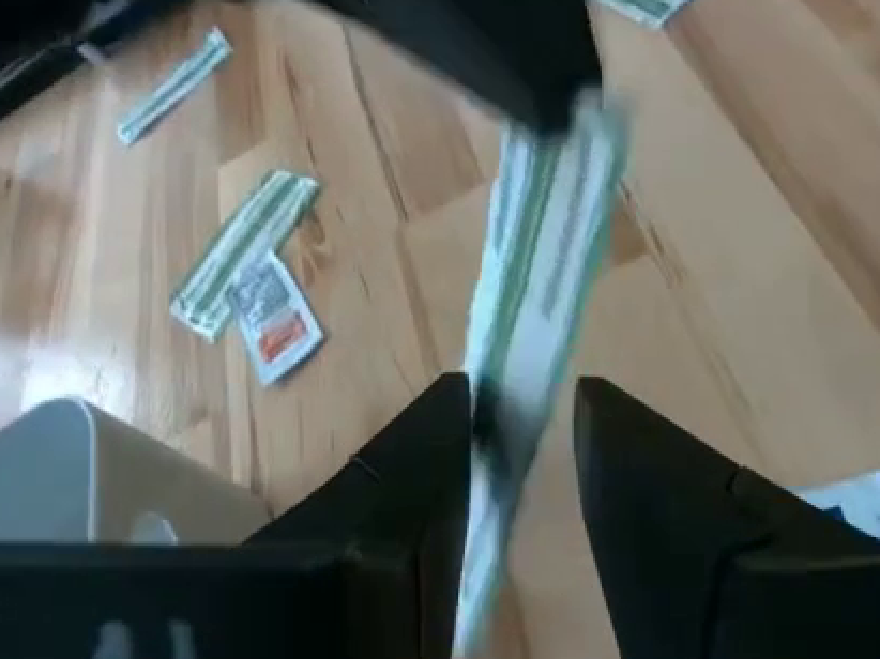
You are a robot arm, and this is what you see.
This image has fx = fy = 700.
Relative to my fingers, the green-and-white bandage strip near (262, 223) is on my left.
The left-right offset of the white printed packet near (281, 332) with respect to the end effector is 9 centimetres to the left.
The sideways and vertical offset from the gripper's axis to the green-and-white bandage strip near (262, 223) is 11 centimetres to the left and 3 centimetres down.
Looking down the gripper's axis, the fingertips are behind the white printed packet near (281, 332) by 17 centimetres.
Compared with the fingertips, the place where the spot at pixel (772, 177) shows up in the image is higher.
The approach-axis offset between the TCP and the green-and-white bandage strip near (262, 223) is 23 centimetres.
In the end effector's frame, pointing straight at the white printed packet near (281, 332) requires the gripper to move down.
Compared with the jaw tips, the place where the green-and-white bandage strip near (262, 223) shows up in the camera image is higher.
